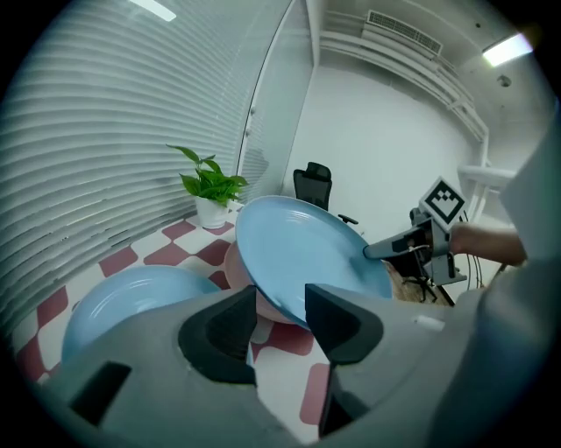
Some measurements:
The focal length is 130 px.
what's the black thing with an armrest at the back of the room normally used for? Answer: sitting on
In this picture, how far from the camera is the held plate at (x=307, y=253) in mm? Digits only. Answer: 196
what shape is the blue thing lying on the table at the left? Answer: round
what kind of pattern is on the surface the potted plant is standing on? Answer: red and white checks
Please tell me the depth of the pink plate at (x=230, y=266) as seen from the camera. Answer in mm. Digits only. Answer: 228
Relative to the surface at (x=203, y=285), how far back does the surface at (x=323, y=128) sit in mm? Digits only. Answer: 1256
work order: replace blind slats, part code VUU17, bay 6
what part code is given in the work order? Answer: VUU17
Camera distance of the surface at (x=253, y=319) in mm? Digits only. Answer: 94
